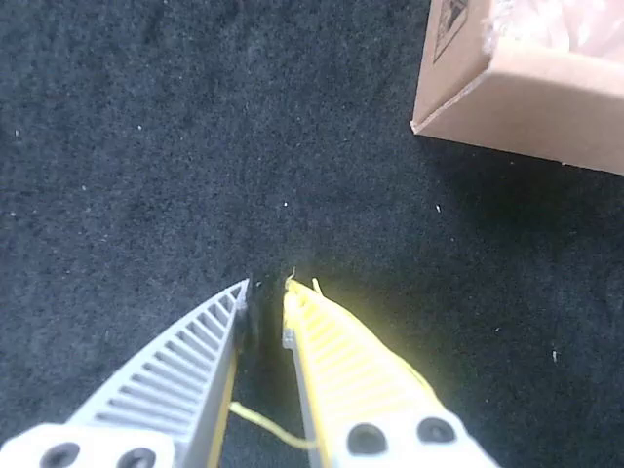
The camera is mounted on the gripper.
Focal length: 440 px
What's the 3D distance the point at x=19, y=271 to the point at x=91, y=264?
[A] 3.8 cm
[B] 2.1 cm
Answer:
B
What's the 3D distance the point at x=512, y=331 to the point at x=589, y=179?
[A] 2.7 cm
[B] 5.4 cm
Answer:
B
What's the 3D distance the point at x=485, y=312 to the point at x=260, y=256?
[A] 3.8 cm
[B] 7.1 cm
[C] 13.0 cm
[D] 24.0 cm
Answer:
B
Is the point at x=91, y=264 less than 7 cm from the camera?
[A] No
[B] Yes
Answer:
A
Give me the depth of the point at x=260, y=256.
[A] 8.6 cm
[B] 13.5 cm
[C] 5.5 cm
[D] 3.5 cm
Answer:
B
